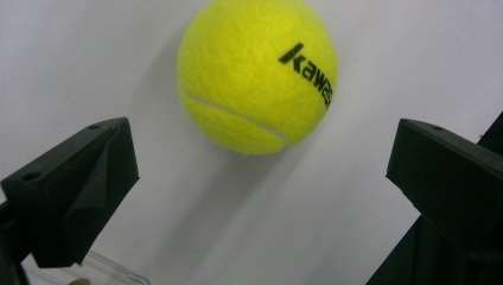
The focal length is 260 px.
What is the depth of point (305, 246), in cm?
16.8
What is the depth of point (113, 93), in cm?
13.8
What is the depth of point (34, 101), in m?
0.134
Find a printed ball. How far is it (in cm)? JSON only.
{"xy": [258, 75], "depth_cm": 8.3}
